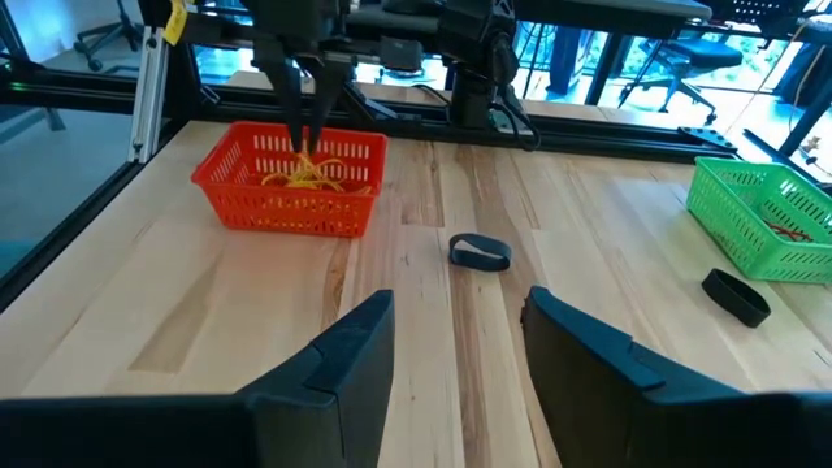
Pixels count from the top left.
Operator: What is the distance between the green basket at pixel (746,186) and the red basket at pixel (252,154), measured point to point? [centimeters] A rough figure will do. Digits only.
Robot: 56
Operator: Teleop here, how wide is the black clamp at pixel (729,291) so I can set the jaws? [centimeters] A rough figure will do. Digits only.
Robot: 3
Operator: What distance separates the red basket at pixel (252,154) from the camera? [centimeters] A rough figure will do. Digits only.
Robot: 43
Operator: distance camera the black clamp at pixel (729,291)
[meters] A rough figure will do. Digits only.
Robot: 0.36
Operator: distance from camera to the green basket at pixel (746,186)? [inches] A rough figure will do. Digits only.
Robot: 19
